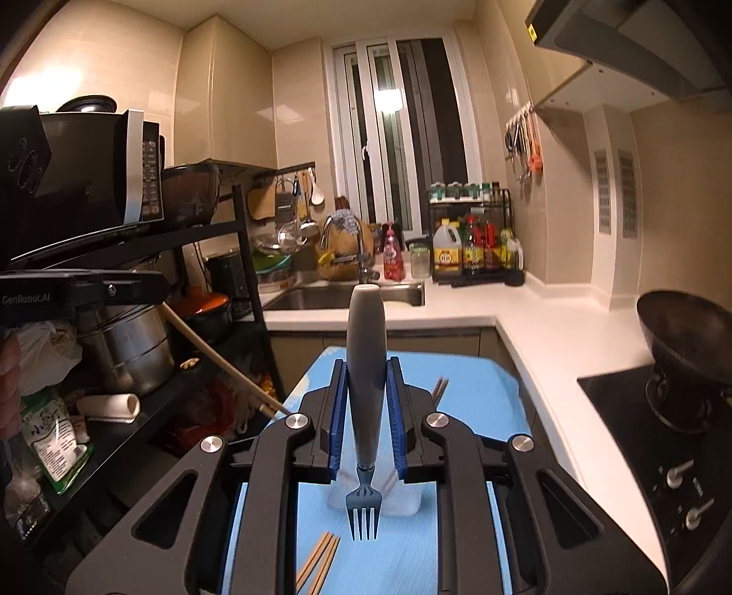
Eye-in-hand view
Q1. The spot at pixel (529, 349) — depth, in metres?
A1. About 0.597 metres.

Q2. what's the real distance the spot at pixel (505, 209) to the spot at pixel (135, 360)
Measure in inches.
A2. About 58.9 inches.

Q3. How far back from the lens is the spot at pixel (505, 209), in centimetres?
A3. About 115.6 centimetres.

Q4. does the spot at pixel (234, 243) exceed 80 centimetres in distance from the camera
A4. Yep.

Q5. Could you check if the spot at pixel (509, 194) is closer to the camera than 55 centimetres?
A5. Nope.

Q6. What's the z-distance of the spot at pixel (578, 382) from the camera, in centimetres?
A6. About 43.1 centimetres.

